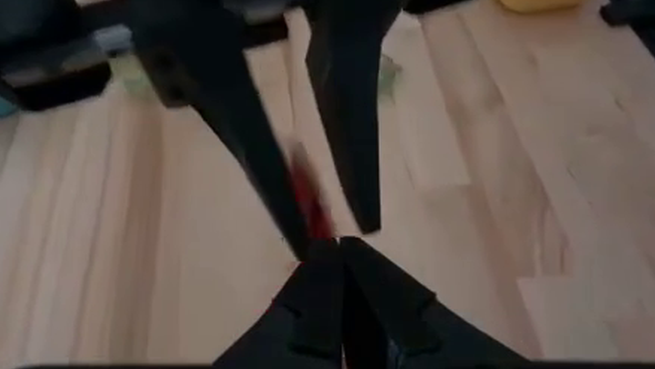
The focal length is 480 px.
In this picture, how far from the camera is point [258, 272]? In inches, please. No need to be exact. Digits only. 13
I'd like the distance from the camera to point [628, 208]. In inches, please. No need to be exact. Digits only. 15
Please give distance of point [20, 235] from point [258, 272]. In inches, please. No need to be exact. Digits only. 8
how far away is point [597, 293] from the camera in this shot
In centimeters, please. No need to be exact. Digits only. 34
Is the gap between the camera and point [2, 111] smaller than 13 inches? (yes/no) no
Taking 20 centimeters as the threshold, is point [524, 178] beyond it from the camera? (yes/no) yes
